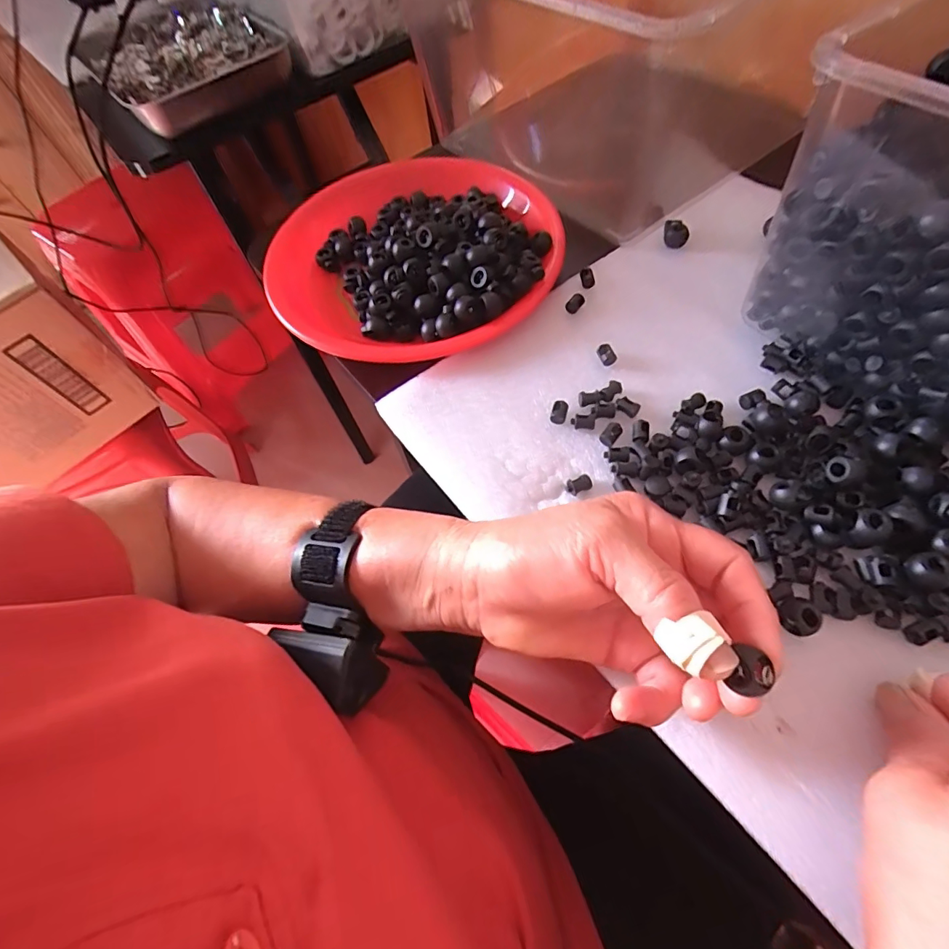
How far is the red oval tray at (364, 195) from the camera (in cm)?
37.4
